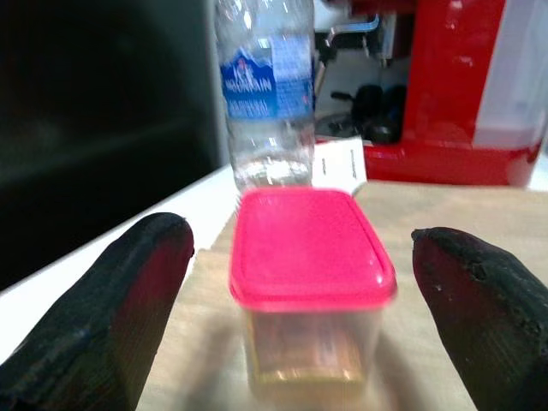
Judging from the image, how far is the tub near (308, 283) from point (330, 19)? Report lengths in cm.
39.0 centimetres.

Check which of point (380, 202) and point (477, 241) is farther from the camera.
Point (380, 202).

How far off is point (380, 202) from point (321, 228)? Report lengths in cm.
18.0 centimetres.

